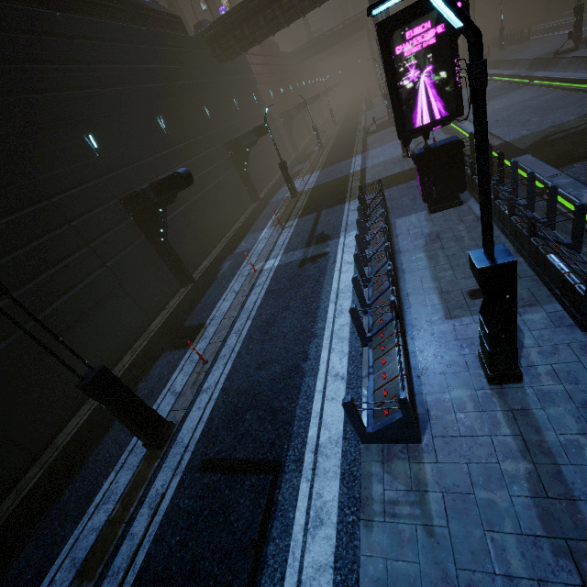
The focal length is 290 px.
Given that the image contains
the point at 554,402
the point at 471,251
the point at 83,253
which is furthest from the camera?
the point at 83,253

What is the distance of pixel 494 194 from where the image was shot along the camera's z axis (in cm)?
848

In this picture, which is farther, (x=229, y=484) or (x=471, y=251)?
(x=229, y=484)

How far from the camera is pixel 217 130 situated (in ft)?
71.9

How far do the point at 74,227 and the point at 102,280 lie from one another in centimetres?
214

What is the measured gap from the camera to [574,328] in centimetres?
541

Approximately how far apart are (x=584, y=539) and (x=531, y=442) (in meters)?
1.14

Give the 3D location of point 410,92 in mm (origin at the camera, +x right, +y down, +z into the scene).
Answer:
(3630, -6248, 9109)

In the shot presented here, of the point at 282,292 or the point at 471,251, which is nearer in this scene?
the point at 471,251

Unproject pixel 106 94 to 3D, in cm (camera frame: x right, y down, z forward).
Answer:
(-858, -912, 1348)

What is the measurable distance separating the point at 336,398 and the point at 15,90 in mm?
14460

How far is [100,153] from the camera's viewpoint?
42.0 feet

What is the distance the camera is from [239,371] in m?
8.23

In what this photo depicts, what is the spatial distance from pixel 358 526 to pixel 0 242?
1189 centimetres

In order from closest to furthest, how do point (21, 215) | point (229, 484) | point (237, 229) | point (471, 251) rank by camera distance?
point (471, 251), point (229, 484), point (21, 215), point (237, 229)

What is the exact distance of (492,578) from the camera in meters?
3.45

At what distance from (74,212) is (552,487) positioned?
14.8 m

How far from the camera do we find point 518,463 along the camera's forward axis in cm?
419

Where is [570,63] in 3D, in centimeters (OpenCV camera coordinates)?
(2018, -1671, 2134)

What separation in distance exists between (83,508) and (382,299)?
8.44 meters

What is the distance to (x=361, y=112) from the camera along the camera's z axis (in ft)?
150

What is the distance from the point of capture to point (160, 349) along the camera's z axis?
10992mm
